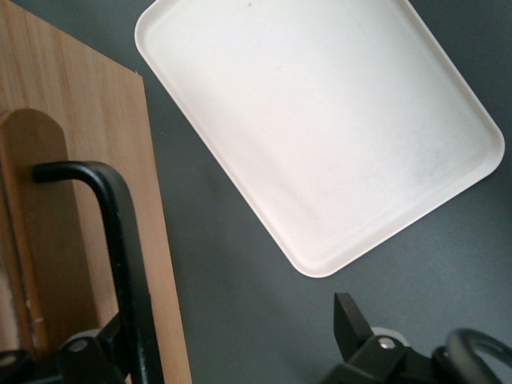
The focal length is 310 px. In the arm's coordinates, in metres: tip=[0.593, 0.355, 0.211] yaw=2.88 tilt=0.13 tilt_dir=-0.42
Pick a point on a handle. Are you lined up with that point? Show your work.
Handle: at (119, 240)
Spot straight below the gripper: (276, 216)
Gap right in the picture ≈ -0.036 m
Gap up in the picture ≈ 0.041 m (measured in the arm's xy plane; from this camera angle, the point appears below the landing spot)
Picture right, in the arm's axes = (cos(yaw), sin(yaw)) = (cos(2.88), sin(2.88)) = (-0.966, 0.259)
Picture up, in the arm's axes = (-sin(yaw), cos(yaw)) = (-0.259, -0.966)
Move = gap right * picture right + gap up * picture up = -0.036 * (-0.966, 0.259) + 0.041 * (-0.259, -0.966) = (0.024, -0.049) m
New position = tip + move = (0.593, 0.355) + (0.024, -0.049) = (0.617, 0.306) m
Length of the move = sqrt(0.024^2 + (-0.049)^2) = 0.055 m
Lined up (within 0.02 m)? 0.055 >= 0.02, so no
